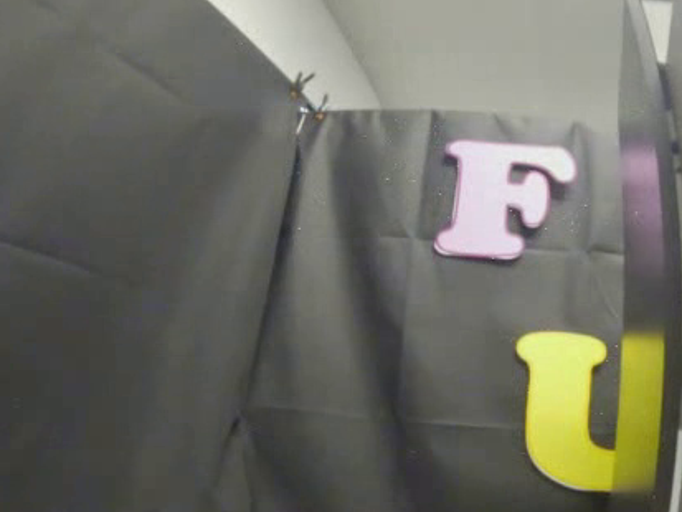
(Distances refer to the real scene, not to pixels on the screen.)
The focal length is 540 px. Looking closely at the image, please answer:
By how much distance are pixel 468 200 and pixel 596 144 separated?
363 mm

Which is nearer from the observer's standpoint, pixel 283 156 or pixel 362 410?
pixel 362 410

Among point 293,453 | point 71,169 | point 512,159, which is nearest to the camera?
point 71,169

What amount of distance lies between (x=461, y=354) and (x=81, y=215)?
720 millimetres

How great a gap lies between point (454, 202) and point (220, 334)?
0.584 m

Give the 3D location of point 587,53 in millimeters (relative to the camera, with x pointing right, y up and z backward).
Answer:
(1169, 1286, -2384)

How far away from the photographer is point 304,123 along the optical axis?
4.369 ft

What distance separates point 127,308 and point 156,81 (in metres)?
0.467

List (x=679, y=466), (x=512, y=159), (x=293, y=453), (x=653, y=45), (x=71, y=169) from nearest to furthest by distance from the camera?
(x=679, y=466), (x=653, y=45), (x=71, y=169), (x=293, y=453), (x=512, y=159)

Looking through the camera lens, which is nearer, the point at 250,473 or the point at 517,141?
the point at 250,473

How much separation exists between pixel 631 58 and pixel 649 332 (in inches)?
15.71

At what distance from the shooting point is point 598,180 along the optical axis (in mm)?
1089

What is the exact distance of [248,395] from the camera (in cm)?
101.8

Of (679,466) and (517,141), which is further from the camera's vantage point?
(517,141)

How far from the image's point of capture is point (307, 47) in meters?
2.292

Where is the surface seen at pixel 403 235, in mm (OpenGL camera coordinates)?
(130, 51, -1117)

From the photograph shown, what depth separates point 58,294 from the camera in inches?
26.59

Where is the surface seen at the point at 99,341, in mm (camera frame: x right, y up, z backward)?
(-364, -120, -728)

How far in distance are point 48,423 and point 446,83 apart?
2909 mm

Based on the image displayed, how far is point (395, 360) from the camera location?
3.226ft

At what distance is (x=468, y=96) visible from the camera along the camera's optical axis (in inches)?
119.57

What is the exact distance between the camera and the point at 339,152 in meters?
1.262

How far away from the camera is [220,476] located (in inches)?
35.40
